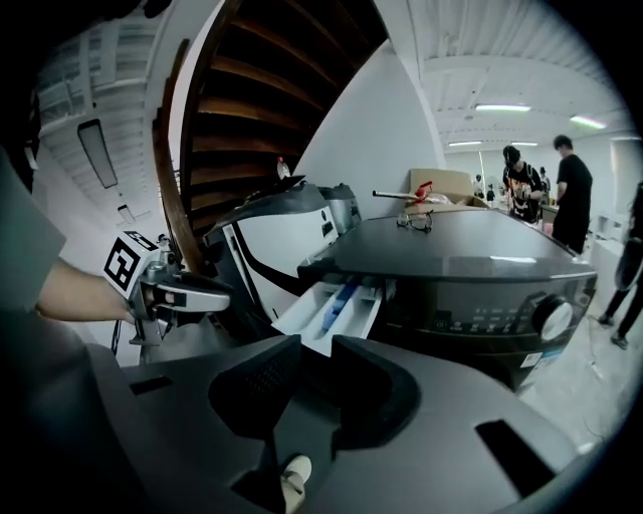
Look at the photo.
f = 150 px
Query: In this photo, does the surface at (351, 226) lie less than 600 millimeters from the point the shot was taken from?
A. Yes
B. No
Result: B
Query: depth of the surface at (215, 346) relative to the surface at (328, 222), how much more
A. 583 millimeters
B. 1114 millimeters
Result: A
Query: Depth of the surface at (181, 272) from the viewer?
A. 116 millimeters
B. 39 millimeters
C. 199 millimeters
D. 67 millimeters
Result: C
